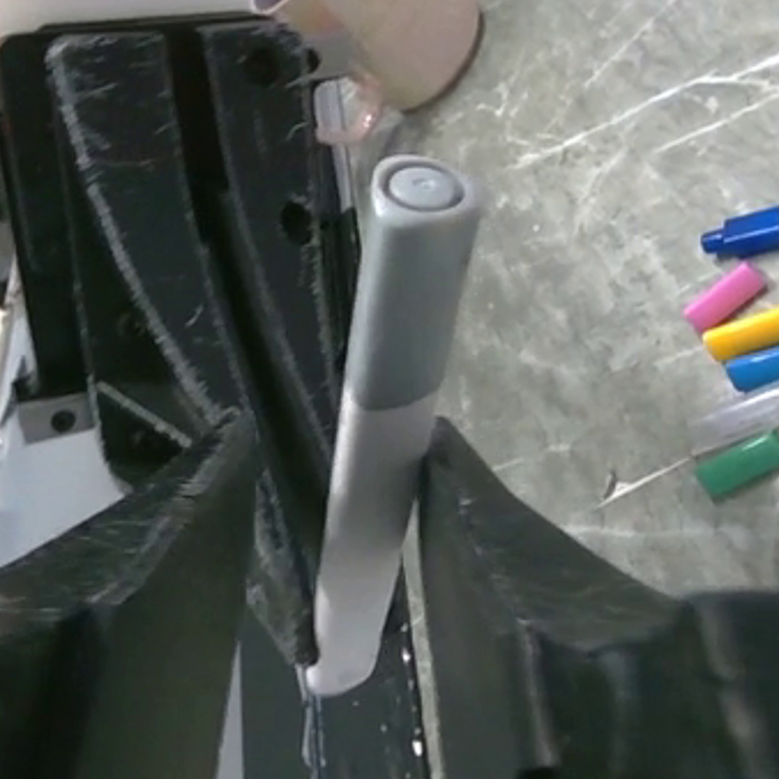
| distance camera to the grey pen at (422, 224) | 10.0 cm |
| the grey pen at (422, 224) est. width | 1.3 cm |
